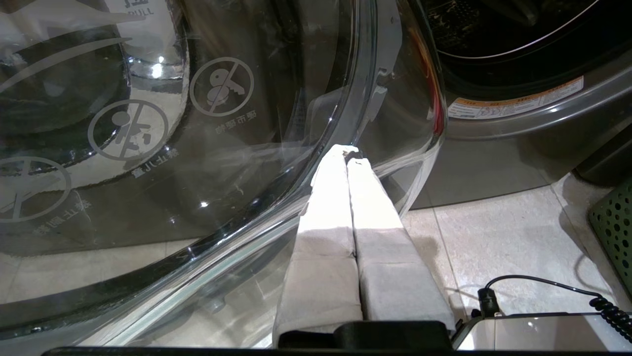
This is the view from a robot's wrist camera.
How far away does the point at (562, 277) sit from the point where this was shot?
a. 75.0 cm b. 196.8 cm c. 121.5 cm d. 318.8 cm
a
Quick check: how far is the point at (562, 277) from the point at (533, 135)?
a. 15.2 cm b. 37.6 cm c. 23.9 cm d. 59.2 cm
b
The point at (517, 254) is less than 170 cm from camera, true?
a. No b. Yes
b
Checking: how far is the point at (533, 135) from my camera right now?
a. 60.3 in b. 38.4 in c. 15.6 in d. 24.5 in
d
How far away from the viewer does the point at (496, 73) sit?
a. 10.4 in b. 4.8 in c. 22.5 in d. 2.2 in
c
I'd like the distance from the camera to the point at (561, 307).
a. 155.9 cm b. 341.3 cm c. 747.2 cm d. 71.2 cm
d
